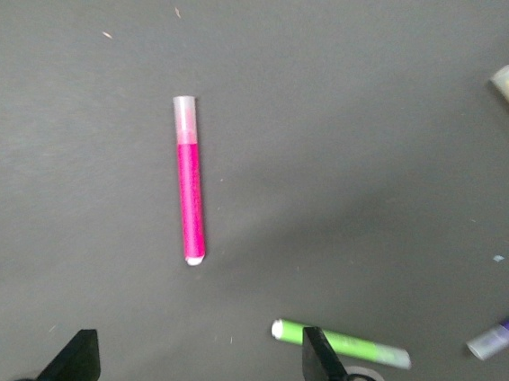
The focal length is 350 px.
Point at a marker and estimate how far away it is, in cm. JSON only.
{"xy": [183, 103], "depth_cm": 26.7}
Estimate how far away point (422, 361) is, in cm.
33.3
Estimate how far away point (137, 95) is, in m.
0.267
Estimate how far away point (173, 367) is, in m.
0.318
